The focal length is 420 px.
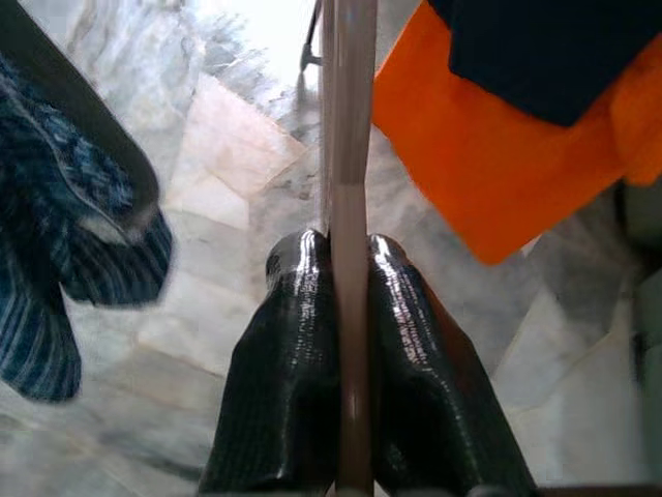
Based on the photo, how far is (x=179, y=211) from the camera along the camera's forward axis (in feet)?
2.784

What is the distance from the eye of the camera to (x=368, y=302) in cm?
7.2

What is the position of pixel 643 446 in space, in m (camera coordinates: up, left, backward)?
(-0.400, -0.608, -0.820)

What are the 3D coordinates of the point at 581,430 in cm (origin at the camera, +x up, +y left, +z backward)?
(-37.1, -49.2, -82.5)

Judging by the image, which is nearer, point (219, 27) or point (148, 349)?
point (148, 349)

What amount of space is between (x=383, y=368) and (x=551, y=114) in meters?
0.565

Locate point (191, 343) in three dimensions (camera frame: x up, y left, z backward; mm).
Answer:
(-180, 256, -748)

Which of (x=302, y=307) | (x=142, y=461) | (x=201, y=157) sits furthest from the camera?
(x=201, y=157)

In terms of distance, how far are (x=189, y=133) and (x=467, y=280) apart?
0.701 metres

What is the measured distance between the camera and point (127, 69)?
98.3 cm

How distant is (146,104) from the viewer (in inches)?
37.33

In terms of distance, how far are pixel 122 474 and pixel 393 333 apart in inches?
29.71

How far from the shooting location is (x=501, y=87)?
54.8cm

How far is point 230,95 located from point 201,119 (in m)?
0.104

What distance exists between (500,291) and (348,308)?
3.055 feet

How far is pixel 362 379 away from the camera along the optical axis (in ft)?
0.219

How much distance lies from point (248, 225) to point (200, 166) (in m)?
0.177

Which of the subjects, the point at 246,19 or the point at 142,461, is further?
the point at 246,19

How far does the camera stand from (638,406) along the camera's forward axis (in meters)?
0.856

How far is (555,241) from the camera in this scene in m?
1.023

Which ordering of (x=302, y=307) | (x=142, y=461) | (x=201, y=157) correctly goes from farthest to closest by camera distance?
(x=201, y=157)
(x=142, y=461)
(x=302, y=307)

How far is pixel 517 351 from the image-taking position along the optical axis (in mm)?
868

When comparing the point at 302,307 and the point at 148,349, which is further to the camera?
the point at 148,349
